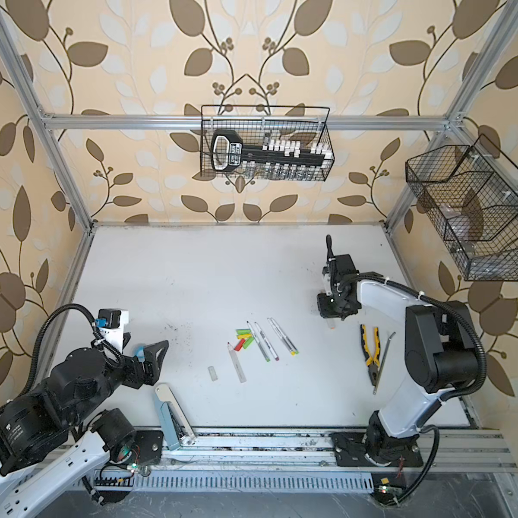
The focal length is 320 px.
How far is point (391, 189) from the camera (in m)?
1.134
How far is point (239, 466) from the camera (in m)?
0.730
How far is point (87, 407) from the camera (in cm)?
48.7
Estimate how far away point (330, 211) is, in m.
1.233
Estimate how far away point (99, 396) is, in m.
0.476
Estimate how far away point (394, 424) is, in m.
0.623
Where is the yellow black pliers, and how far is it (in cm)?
(374, 362), 86.7 cm
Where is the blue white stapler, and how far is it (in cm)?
(178, 432), 75.5 cm
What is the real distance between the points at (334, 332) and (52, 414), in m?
0.751
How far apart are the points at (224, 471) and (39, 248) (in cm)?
80.9
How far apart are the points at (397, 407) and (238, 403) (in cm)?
37.7
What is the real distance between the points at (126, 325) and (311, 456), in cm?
53.8
